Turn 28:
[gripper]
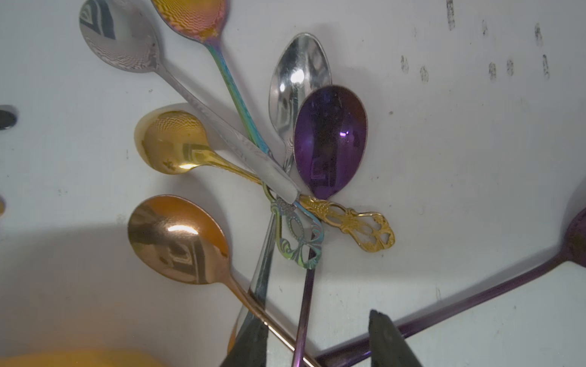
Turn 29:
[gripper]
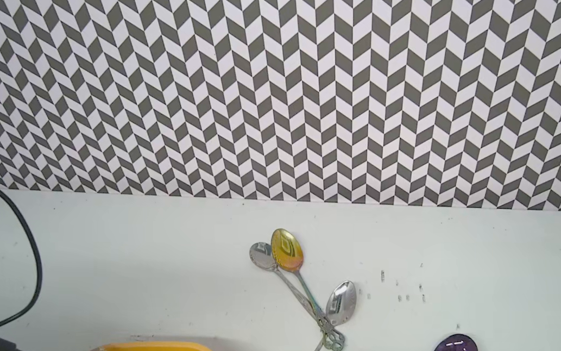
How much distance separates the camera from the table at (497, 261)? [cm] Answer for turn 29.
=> roughly 49.9 centimeters
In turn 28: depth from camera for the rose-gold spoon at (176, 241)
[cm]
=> roughly 13.6 centimeters
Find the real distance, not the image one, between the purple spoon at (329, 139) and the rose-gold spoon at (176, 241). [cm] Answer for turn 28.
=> roughly 9.5 centimeters
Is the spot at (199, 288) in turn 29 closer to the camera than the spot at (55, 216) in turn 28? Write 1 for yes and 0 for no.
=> 0
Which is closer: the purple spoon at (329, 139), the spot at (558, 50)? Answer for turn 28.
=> the purple spoon at (329, 139)
